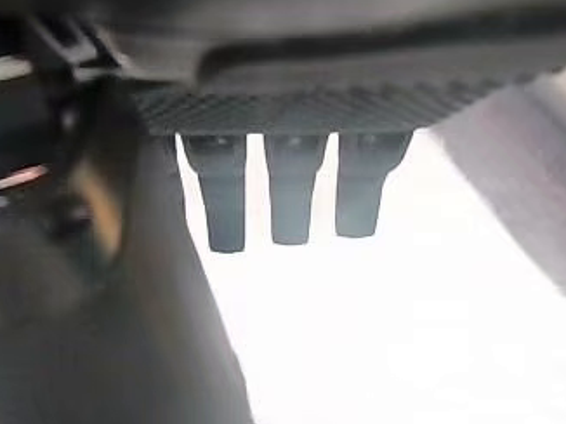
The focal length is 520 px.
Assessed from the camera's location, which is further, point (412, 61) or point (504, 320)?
point (504, 320)

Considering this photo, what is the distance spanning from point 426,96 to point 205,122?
0.03m

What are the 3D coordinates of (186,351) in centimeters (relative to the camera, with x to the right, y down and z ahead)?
(-1.3, 1.8, 6.7)

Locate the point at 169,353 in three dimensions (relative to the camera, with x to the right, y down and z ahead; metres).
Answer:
(-0.014, 0.018, 0.064)

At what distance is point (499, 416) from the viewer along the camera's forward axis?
45.5 cm

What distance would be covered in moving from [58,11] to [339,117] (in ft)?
0.13

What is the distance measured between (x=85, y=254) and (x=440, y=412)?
466mm

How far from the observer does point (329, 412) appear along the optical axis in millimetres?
455

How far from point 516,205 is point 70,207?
66.9 cm

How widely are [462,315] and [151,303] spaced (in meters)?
0.52

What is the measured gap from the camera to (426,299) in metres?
0.55

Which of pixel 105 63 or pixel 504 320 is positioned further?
pixel 504 320

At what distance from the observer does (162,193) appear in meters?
0.06

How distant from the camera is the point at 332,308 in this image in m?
0.54

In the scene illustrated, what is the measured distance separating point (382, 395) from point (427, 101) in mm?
440

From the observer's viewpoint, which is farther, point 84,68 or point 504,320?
point 504,320

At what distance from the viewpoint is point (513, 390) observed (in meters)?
0.47

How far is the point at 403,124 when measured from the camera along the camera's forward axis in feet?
0.27

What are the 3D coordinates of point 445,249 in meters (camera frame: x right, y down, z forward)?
(0.181, 0.044, 0.600)

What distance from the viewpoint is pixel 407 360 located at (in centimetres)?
49.3

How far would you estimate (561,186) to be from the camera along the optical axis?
677mm
